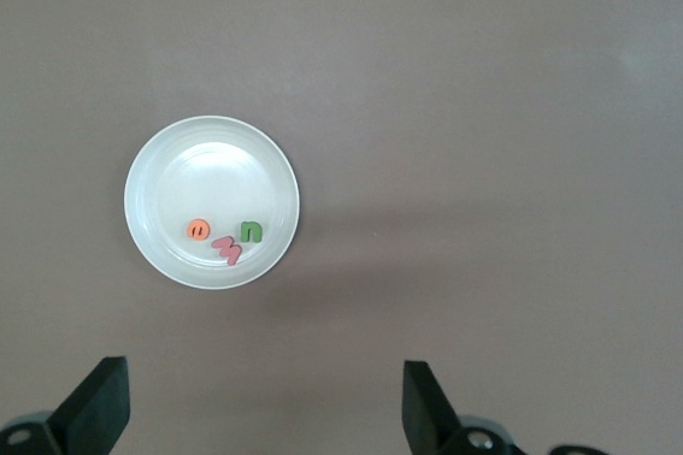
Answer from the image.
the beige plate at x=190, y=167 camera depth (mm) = 540
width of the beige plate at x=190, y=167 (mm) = 199
